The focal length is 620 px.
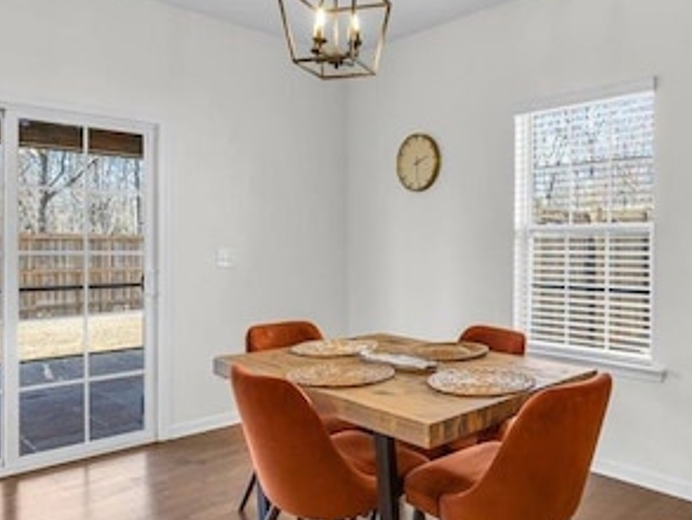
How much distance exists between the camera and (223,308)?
451 cm

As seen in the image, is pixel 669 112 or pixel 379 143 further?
pixel 379 143

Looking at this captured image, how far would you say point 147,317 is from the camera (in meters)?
4.29

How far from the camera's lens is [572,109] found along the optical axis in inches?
133

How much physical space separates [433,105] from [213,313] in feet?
6.83

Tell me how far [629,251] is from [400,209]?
72.7 inches

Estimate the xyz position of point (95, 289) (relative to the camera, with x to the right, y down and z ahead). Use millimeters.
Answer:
(-1445, 173, 4125)

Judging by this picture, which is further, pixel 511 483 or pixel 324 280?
pixel 324 280

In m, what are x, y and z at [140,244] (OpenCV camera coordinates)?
(-1.24, -0.10, 4.27)

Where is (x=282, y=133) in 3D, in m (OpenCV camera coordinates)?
(-0.42, -0.94, 4.72)

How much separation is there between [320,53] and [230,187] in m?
2.48

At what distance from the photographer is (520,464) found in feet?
5.68

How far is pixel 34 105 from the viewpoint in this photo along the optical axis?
3.84 metres

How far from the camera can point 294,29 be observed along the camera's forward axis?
4.48 metres

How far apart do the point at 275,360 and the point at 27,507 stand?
5.00 ft

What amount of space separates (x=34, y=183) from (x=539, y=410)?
331 centimetres

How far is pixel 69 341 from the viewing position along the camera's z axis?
13.3ft

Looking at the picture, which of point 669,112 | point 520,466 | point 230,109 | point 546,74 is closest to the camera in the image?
point 520,466

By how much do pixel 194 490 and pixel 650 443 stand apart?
2378 millimetres

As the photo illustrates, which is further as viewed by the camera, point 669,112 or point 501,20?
point 501,20

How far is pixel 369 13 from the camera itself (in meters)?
4.01

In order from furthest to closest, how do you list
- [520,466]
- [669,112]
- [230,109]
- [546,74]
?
1. [230,109]
2. [546,74]
3. [669,112]
4. [520,466]

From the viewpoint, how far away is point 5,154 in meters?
3.83
